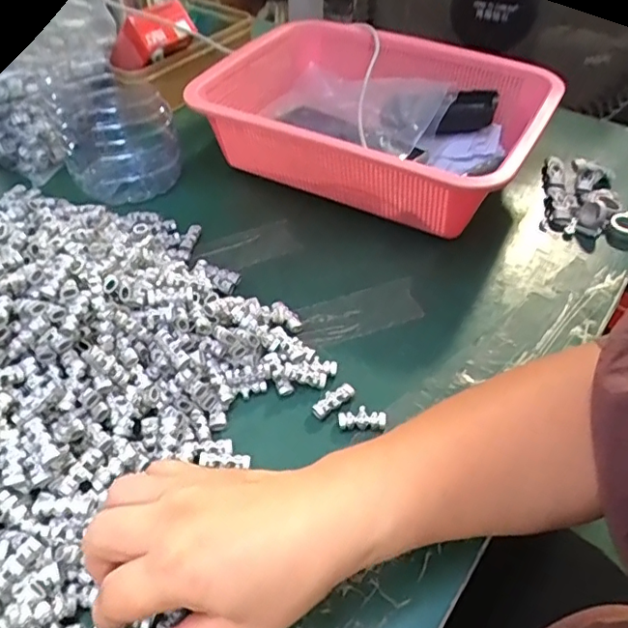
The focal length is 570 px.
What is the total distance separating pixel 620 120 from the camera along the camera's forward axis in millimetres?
611

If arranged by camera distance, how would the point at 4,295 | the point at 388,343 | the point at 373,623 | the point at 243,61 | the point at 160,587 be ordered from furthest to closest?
the point at 243,61 → the point at 388,343 → the point at 4,295 → the point at 373,623 → the point at 160,587

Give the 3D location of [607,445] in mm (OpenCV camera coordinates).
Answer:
(144, 65, 280)

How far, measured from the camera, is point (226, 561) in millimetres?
235

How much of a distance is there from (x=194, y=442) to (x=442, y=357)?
180 mm

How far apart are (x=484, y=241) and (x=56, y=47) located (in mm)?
459

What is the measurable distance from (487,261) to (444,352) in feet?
0.389

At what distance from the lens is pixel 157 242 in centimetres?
47.6

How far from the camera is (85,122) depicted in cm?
48.1

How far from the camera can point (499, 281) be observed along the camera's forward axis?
18.03 inches

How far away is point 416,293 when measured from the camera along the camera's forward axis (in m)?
0.447

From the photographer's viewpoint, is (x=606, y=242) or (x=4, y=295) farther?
(x=606, y=242)

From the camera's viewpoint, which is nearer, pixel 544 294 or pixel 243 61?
pixel 544 294

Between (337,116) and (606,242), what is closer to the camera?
(606,242)

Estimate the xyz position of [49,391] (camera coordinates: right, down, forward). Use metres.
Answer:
(-0.152, 0.045, 0.328)

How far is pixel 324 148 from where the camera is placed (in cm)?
45.6

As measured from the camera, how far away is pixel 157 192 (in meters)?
0.532

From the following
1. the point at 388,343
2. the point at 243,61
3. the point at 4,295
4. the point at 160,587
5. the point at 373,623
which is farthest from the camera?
the point at 243,61

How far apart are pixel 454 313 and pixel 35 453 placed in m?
0.299

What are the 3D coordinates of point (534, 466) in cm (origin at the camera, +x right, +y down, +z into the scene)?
(10.8, 7.5, 27.9)

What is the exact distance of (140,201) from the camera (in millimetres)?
533

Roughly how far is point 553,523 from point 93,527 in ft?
0.747

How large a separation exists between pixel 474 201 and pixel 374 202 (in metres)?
0.094
